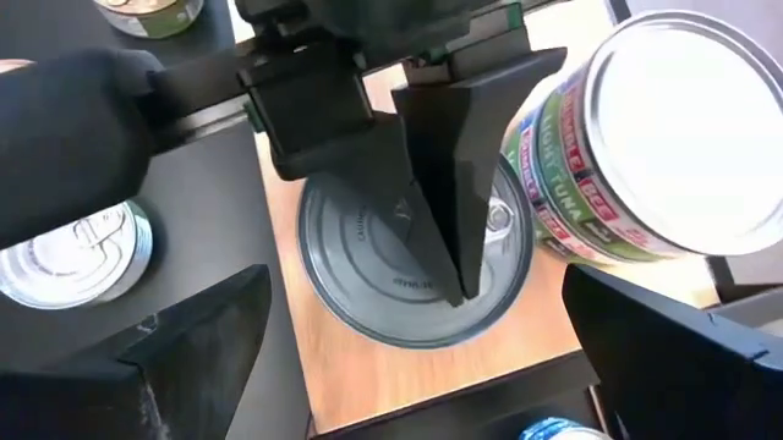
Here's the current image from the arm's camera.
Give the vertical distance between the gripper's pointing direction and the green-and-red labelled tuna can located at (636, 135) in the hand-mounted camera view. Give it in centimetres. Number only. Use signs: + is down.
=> -3.6
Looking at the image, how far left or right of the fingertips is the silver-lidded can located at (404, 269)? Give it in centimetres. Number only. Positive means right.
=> -0.5
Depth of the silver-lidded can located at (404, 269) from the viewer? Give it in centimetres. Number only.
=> 13.9
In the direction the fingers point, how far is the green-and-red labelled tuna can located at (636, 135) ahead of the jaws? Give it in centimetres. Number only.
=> 3.4
